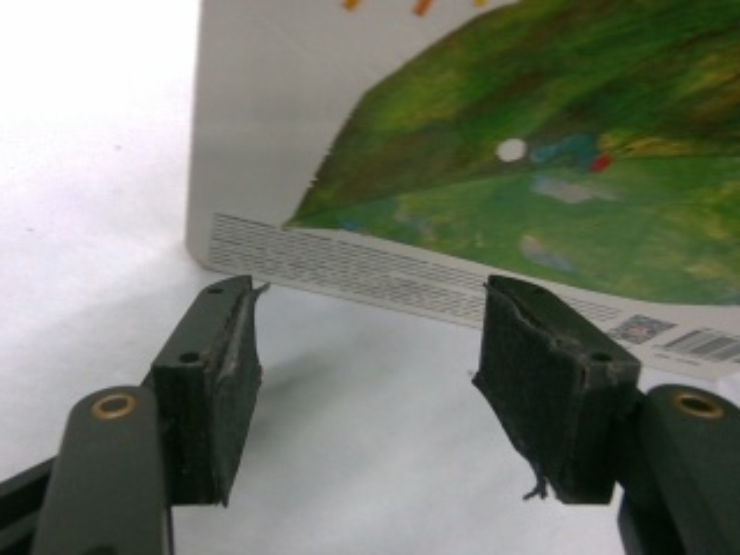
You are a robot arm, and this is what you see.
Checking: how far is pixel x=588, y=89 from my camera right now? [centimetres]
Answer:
8.0 cm
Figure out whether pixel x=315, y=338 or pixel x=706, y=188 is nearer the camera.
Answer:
pixel x=706, y=188
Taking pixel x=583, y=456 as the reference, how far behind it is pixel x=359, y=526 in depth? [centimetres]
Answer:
4.6 cm
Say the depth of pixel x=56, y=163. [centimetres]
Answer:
13.3 cm
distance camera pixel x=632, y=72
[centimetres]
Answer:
8.0 cm
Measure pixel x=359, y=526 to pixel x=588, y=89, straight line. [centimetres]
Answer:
10.0 cm
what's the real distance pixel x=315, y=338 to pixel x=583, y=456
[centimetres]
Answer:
8.0 cm
